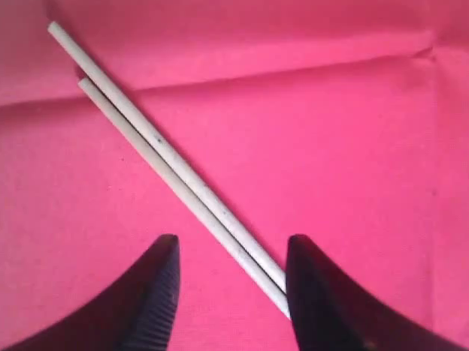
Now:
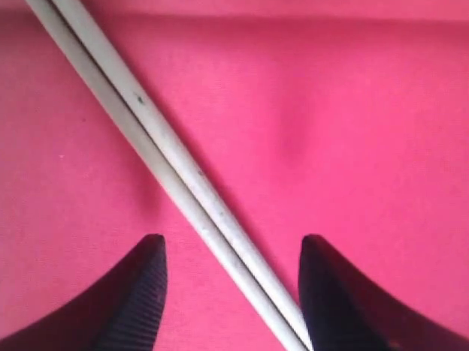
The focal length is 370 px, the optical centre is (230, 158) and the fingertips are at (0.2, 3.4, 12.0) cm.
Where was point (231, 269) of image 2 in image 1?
[236, 255]
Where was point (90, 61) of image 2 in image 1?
[125, 120]
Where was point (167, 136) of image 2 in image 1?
[180, 162]
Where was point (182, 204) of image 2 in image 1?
[195, 209]
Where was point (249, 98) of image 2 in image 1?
[231, 130]
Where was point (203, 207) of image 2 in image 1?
[210, 209]
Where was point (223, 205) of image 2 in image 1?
[224, 207]
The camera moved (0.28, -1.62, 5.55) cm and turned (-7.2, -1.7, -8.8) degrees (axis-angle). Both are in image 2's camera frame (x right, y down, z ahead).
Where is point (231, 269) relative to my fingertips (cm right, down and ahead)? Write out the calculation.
Same point in image 1: (236, 255)
Lens distortion: small
Corrected for the turn = (236, 255) rotated by (7.2, 1.7, 8.8) degrees = (236, 207)
Parallax in y = 207 - 269 = -62 px
Pixels from centre = 207 - 158 = 49 px
Depth = (focal length * move down - pixels from centre * move ahead) / parallax = (370 * (-1.62) - 49 * 5.55) / (-62) = (-599.4 - 271.95) / (-62) = -871.35 / (-62) = 14.1 cm
Right of the camera = (x - centre x) * depth / focal length = (231 - 230) * 14.1 / 370 = 0.0 cm
Down from the camera = (y - centre y) * depth / focal length = (269 - 158) * 14.1 / 370 = 4.2 cm
Offset = (right, down, depth) - fingertips = (0.0, 4.2, 14.1) - (0.2, 3.4, 12.0) = (-0.2, 0.8, 2.1) cm
Would closing now pinch that exact spot? no
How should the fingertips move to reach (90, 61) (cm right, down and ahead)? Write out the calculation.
Same point in image 1: (125, 120)
Lens distortion: small
Corrected for the turn = (125, 120) rotated by (7.2, 1.7, 8.8) degrees = (145, 58)
Parallax in x = 145 - 90 = 55 px
Pixels from centre = 145 - 230 = -85 px
Depth = (focal length * move right - pixels from centre * move ahead) / parallax = (370 * 0.28 - (-85) * 5.55) / 55 = (103.6 - (-471.75)) / 55 = 575.35 / 55 = 10.5 cm
Right of the camera = (x - centre x) * depth / focal length = (90 - 230) * 10.5 / 370 = -4.0 cm
Down from the camera = (y - centre y) * depth / focal length = (61 - 158) * 10.5 / 370 = -2.8 cm
Offset = (right, down, depth) - fingertips = (-4.0, -2.8, 10.5) - (0.2, 3.4, 12.0) = (-4.2, -6.2, -1.5) cm
Would closing now pinch that exact spot? no
